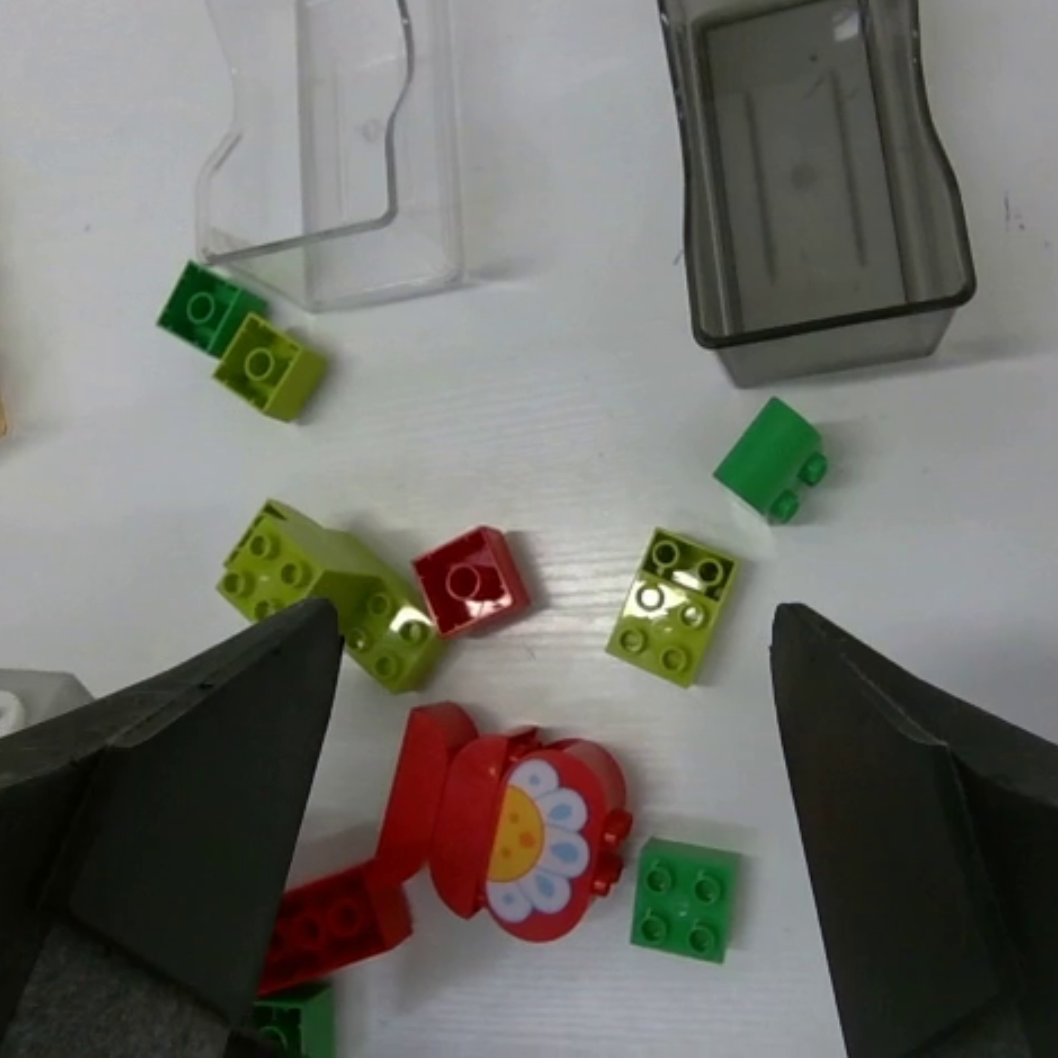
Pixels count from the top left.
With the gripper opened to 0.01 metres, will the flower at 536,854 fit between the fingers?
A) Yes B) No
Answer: B
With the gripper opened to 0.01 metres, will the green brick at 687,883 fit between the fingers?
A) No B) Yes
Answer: A
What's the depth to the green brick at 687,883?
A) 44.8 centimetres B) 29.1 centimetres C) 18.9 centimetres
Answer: B
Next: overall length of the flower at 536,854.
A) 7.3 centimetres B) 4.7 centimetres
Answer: B
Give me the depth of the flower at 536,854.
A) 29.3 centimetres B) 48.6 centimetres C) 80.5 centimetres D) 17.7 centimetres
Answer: A
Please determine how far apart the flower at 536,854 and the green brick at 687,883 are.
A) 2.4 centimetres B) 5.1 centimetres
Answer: B
